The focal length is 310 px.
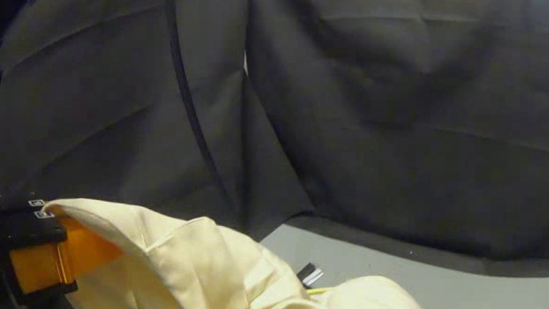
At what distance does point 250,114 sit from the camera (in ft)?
3.368

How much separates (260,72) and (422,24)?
54.5 cm

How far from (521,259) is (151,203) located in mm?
1285

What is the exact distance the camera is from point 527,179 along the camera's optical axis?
1.816 ft

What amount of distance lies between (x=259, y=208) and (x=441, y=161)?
0.731 m

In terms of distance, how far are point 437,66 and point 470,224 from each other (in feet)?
1.767

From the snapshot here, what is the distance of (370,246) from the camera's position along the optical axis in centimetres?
92.5

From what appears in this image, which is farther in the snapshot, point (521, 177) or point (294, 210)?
point (294, 210)

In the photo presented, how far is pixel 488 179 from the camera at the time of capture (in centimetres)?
63.1

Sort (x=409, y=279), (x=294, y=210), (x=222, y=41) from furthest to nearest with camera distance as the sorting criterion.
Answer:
(x=294, y=210)
(x=222, y=41)
(x=409, y=279)

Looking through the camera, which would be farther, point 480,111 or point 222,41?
point 222,41

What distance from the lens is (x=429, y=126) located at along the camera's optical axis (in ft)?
2.275

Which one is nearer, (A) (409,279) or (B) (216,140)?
(A) (409,279)

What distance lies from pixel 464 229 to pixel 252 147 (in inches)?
30.77

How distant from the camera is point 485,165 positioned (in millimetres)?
626

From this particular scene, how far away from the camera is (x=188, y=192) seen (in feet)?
3.425

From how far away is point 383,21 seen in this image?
672 millimetres

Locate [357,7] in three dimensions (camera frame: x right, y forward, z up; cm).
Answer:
(17.3, 70.4, 45.6)

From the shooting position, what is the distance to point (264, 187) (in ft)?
3.731

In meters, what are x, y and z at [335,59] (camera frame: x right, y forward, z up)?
(0.150, 0.800, 0.307)

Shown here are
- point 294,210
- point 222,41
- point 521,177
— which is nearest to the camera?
point 521,177

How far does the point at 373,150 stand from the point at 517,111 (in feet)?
1.395

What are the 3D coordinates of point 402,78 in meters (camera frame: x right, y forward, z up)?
(0.311, 0.696, 0.231)
